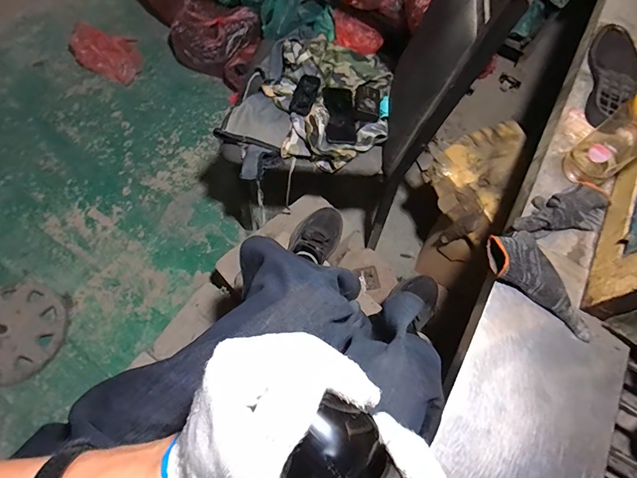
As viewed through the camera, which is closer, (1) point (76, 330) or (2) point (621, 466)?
(2) point (621, 466)

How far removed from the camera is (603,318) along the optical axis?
0.540 meters

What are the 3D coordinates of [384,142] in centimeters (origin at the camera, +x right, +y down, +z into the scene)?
(16.4, -23.8, 94.0)

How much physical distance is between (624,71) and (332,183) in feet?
2.668

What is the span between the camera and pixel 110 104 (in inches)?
57.58

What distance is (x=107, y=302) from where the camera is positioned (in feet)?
3.848

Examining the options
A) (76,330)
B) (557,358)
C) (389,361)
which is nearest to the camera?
(389,361)

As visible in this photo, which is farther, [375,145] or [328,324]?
[375,145]

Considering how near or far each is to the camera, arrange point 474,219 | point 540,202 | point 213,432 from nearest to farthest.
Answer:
point 213,432 → point 540,202 → point 474,219

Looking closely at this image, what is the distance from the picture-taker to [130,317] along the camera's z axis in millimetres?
1184

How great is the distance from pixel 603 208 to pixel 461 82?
1.028 feet

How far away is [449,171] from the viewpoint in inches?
39.03

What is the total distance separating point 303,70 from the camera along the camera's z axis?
3.142 feet

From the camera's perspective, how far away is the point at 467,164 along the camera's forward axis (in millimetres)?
985

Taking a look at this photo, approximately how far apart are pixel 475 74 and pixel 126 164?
1.203m

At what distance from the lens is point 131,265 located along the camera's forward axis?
122.3 centimetres

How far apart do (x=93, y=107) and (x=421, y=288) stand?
138.1cm

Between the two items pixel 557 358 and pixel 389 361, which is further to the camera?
pixel 557 358

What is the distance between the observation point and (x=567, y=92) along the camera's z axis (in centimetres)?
76.5

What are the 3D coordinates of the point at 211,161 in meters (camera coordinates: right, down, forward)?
(-0.389, -0.283, 1.383)

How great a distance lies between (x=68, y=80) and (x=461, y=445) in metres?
1.750

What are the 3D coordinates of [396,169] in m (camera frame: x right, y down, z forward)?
(0.193, -0.171, 0.937)

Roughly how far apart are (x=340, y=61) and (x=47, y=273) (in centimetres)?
110.1
